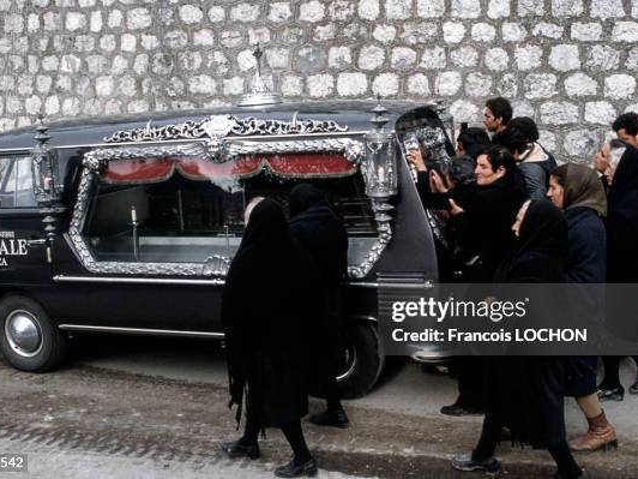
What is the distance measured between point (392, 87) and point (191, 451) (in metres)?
5.70

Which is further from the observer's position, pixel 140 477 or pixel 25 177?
pixel 25 177

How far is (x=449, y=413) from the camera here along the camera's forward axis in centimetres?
618

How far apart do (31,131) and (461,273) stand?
3.82 m

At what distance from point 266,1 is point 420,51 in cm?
204

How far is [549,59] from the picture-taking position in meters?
9.40

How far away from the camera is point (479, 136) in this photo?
7011mm

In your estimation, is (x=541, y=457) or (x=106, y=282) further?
(x=106, y=282)

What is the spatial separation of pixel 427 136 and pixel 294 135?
1.14 m

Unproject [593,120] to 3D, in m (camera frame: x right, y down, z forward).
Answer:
(2.93, -1.27, 9.34)

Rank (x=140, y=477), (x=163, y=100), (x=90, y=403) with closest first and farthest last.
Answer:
(x=140, y=477)
(x=90, y=403)
(x=163, y=100)

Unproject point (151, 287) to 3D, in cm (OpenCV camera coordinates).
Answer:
(-130, 37, 677)

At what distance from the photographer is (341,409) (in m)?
6.02

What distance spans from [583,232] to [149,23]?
764 cm

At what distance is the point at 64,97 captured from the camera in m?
11.9

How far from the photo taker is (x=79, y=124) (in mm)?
7222

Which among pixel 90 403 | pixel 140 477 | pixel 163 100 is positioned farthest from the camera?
pixel 163 100

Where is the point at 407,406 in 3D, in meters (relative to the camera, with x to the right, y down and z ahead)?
(0.65, 1.22, 6.39)

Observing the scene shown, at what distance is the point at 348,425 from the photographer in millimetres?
6018

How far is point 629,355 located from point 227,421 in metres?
3.02

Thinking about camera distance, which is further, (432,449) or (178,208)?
(178,208)

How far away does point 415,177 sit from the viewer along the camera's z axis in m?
6.05

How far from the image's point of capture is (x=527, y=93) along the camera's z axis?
31.3 ft
